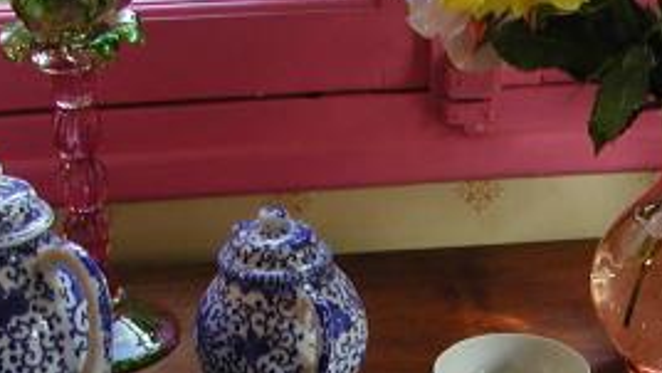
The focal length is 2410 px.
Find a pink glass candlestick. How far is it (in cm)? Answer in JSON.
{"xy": [90, 206], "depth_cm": 153.2}
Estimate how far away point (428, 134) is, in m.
1.687
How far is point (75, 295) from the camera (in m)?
1.362
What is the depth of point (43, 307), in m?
1.344
